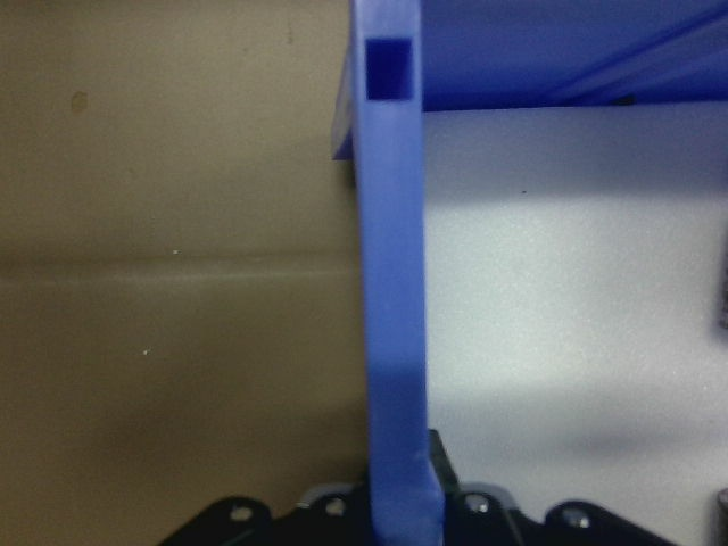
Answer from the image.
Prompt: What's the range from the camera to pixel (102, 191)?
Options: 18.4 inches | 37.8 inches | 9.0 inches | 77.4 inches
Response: 9.0 inches

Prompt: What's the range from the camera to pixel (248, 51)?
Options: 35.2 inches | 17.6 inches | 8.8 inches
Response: 8.8 inches

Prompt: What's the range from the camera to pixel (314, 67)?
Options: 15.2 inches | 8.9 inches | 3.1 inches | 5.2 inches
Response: 8.9 inches

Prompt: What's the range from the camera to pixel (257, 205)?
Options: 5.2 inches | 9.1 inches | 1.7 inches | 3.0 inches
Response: 9.1 inches

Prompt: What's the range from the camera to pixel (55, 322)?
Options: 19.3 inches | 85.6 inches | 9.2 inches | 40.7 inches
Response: 9.2 inches

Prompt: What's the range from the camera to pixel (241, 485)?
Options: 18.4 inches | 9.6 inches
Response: 9.6 inches

